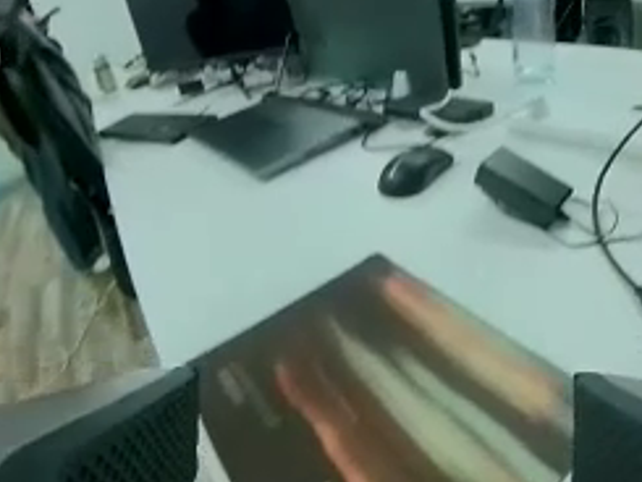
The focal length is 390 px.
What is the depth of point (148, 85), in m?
1.678
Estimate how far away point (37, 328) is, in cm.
136.2
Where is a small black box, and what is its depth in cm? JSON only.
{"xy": [517, 187], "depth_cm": 36.0}
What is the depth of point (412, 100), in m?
0.699
